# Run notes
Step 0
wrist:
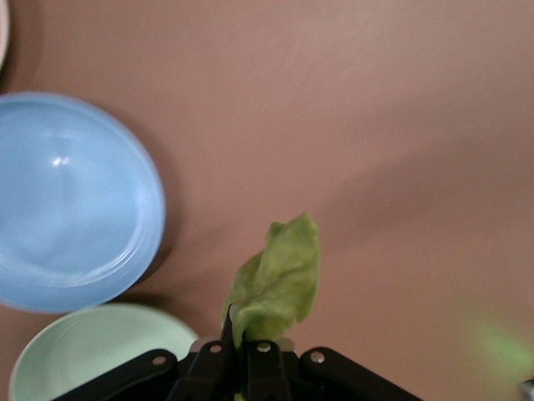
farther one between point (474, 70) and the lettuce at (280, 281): point (474, 70)
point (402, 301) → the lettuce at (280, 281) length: 29.0 centimetres
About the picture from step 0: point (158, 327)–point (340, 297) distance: 19.8 centimetres
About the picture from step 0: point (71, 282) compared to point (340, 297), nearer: point (71, 282)
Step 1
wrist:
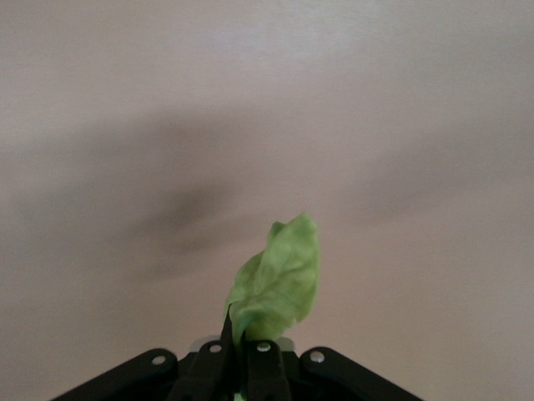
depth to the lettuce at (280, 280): 14.3 centimetres
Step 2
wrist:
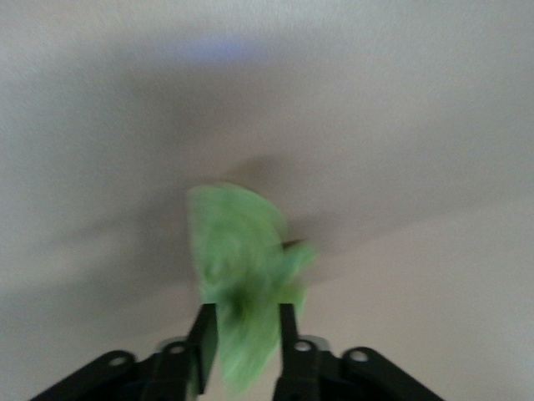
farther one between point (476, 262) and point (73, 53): point (476, 262)
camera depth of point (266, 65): 15.2 centimetres
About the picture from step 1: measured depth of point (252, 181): 31.2 centimetres
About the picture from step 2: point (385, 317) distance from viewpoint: 24.3 centimetres
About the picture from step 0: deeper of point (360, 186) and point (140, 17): point (360, 186)
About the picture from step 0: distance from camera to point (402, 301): 37.7 centimetres
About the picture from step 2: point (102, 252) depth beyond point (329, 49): 4.5 centimetres
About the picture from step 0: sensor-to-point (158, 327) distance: 33.0 centimetres
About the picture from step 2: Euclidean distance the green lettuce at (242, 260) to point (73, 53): 12.3 centimetres
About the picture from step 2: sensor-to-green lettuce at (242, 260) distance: 16.1 centimetres
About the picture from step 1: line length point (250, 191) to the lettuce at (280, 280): 17.9 centimetres
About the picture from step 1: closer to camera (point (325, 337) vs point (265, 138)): point (265, 138)
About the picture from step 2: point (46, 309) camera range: 21.5 centimetres
